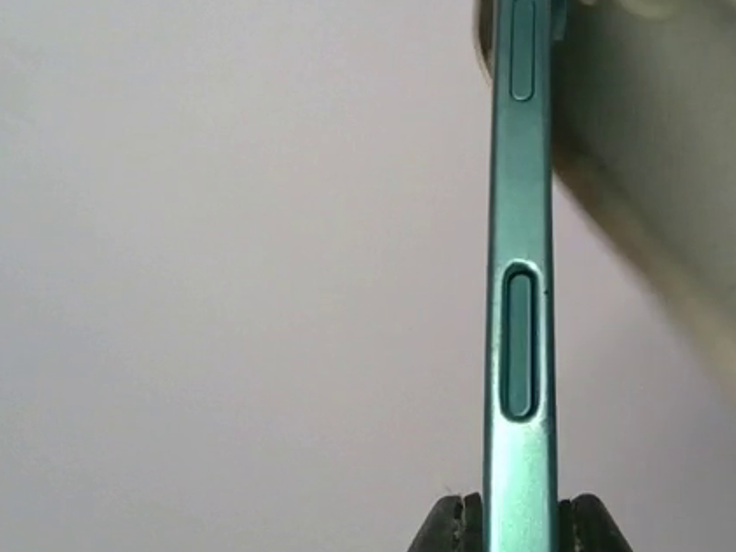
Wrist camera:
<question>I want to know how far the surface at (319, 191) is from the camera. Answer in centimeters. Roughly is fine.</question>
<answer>~41 cm</answer>
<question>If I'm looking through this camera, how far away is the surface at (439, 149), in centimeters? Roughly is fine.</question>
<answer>~41 cm</answer>
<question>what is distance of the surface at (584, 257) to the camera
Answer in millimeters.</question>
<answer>~397 mm</answer>
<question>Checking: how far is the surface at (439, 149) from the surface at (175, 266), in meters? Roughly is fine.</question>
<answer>~0.15 m</answer>
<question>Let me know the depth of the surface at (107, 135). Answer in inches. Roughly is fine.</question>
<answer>~17 in</answer>
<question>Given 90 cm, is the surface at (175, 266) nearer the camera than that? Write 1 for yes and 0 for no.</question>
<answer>1</answer>
